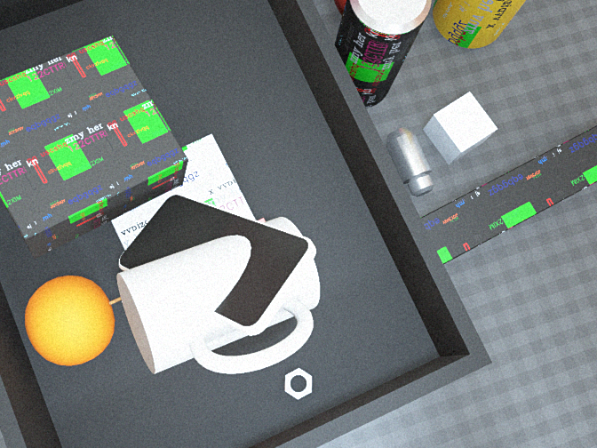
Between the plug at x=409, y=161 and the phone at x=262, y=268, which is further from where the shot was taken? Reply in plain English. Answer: The plug is the more distant one.
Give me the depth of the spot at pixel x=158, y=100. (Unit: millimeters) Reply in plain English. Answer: Close to 545 mm.
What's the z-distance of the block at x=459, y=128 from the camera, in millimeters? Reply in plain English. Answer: I'd estimate 526 mm.
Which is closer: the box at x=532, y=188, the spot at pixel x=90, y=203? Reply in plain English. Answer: The spot at pixel x=90, y=203, it seems.
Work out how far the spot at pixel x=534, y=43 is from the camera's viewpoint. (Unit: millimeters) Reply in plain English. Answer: It's 583 mm away.
